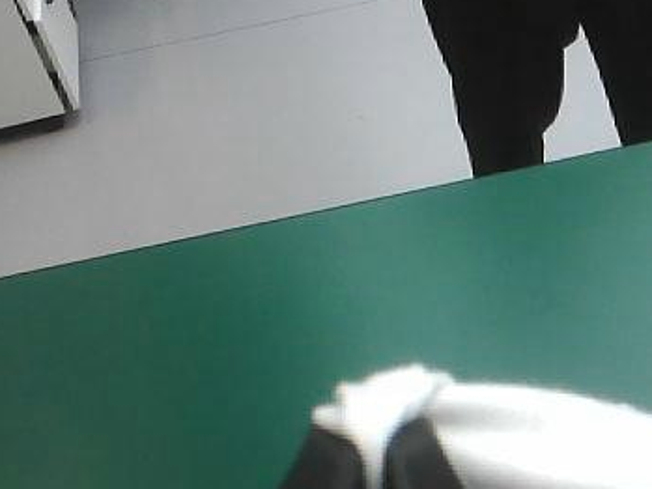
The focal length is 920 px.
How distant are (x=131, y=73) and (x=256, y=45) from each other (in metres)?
0.35

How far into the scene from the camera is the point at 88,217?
2192 millimetres

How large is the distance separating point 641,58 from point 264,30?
68.48 inches

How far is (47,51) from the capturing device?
232.2 centimetres

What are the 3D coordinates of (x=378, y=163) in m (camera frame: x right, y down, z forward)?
(0.122, -0.189, 2.139)

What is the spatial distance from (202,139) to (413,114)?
53.2 centimetres

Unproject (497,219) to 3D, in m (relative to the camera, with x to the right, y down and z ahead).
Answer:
(0.136, -0.020, 0.724)

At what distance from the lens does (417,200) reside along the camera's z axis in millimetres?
755

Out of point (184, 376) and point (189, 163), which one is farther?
point (189, 163)

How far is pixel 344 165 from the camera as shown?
7.084 feet

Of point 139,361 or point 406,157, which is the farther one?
point 406,157

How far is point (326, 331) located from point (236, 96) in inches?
72.27

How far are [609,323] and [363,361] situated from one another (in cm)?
17.3

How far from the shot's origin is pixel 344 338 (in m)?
0.67

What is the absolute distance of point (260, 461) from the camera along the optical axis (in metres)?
0.60

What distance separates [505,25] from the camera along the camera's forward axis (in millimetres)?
1038

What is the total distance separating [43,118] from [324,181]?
33.38 inches

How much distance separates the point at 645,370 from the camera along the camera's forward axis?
0.60 meters

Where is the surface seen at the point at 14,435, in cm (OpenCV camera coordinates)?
(-21.6, 13.3, 65.6)

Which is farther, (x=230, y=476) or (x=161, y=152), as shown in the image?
(x=161, y=152)

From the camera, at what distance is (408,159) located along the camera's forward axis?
2132mm
